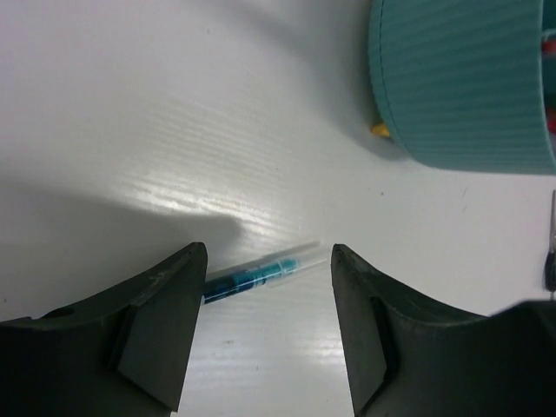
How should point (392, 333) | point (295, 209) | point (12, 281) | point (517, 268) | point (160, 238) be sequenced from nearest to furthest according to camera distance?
point (392, 333) → point (12, 281) → point (160, 238) → point (295, 209) → point (517, 268)

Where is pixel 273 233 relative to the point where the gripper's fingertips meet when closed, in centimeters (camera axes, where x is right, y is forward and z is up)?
(0.2, 3.0, 0.6)

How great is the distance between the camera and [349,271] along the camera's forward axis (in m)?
0.110

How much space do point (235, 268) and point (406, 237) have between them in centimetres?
14.9

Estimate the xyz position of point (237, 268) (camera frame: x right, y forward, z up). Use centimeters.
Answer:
(-2.1, 16.8, -2.8)

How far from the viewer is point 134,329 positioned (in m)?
0.079

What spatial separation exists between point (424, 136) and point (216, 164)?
0.114 metres

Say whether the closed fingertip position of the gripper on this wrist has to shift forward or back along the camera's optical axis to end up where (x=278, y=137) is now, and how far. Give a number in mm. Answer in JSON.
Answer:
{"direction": "forward", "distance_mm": 24}

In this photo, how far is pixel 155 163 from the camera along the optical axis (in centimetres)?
13.8

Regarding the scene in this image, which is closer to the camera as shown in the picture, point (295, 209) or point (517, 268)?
point (295, 209)

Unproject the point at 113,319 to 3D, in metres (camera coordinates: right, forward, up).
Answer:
(-0.035, 0.071, -0.022)

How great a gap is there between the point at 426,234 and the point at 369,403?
0.211 meters

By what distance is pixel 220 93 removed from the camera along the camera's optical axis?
0.151 m

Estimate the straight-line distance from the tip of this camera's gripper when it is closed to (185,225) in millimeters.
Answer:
37

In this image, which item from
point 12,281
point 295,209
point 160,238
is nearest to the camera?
point 12,281

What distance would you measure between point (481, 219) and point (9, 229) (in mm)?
370

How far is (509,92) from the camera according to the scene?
13.9 cm

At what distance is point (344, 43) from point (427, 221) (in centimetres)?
15.5

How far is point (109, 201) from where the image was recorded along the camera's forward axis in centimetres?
12.9

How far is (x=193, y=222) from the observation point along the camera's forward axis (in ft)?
0.494

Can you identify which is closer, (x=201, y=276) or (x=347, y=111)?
(x=201, y=276)

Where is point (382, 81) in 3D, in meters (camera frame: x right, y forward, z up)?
(0.056, 0.186, 0.072)

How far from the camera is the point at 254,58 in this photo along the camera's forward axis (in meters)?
0.159

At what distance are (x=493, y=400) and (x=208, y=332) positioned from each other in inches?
5.48

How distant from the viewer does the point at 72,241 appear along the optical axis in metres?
0.123

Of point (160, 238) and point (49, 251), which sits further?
point (160, 238)

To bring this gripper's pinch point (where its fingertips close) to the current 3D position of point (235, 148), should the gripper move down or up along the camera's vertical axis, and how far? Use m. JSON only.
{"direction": "up", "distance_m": 0.046}
